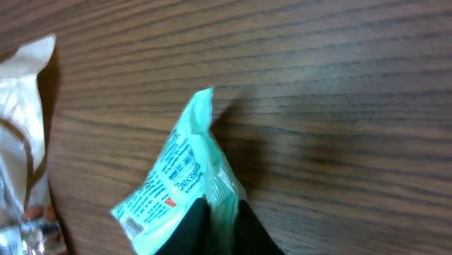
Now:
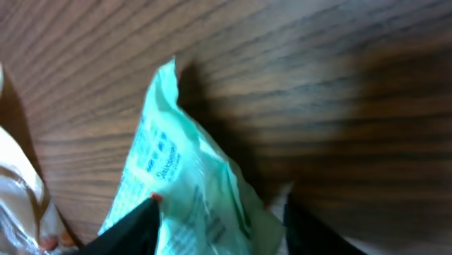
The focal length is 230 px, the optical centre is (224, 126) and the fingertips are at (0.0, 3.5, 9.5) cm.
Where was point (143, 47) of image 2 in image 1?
[208, 73]
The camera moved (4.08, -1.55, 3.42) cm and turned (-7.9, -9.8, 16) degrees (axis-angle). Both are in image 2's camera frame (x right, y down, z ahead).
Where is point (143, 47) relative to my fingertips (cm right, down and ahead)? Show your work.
Same point in image 1: (208, 73)
Lens distortion: small
Without the rotation = (208, 73) rotated by (7.9, 9.8, -16) degrees = (228, 40)
Shift in x = 228 − 143 = 85 px
Pixels from centre = 228 − 224 = 4 px
Depth = (focal length × move right − pixels from centre × move ahead) / shift = (230 × 4.08 − 4 × 3.42) / 85 = (938.4 − 13.68) / 85 = 924.72 / 85 = 10.9 cm
Right of the camera = (x − centre x) × depth / focal length = (143 − 224) × 10.9 / 230 = -3.8 cm
Down from the camera = (y − centre y) × depth / focal length = (47 − 126) × 10.9 / 230 = -3.7 cm
Offset = (right, down, depth) − fingertips = (-3.8, -3.7, 10.9) − (0.0, 3.5, 9.5) = (-3.8, -7.2, 1.4) cm
Between the fingers? no
